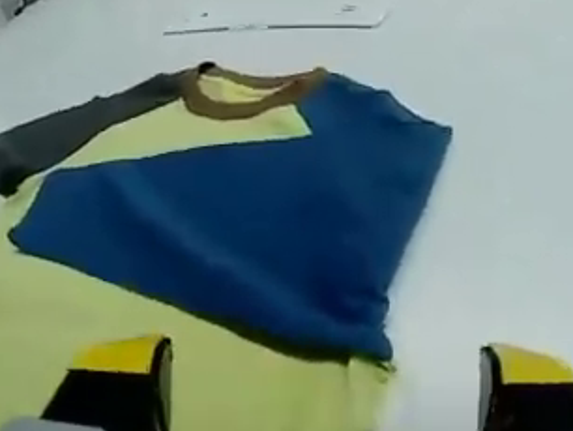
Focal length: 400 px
Depth-wise, of the thin flat white sheet at <270, 21> and the blue sleeve at <242, 216>, the nearer is the blue sleeve.
Depth-wise, of the spot at pixel <197, 428> and the spot at pixel <167, 255>, the nearer is the spot at pixel <197, 428>.
Depth-wise, of the spot at pixel <145, 325> and the spot at pixel <351, 353>, the nearer is the spot at pixel <351, 353>.
Depth-wise, of the spot at pixel <551, 197> and the spot at pixel <435, 100>, the nearer is the spot at pixel <551, 197>.
The camera depth at the spot at pixel <500, 250> is 172mm.
